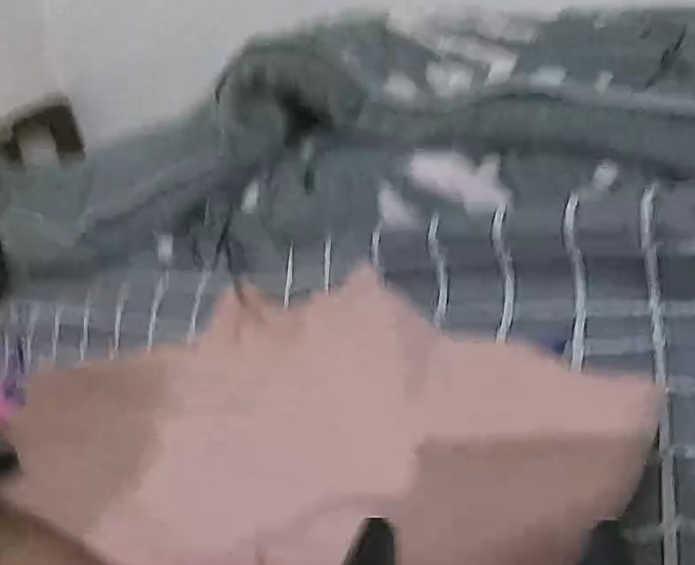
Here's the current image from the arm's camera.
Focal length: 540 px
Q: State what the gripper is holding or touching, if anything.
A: Possibly the pinkish material; contact isn't clear
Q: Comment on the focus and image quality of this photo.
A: Blurry, with soft detail
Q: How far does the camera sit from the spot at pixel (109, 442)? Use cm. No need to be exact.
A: 29 cm.
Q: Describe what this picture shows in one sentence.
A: A pinkish-beige piece of cloth or similar material lies in front of a white wire grid, with a grey-green fabric with pale patches behind it and a pale wall at the top.
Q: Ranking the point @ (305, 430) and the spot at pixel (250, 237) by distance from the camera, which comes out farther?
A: The spot at pixel (250, 237).
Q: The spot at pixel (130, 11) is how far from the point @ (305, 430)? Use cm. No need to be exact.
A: 101 cm.
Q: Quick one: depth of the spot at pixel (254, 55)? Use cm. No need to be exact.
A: 43 cm.
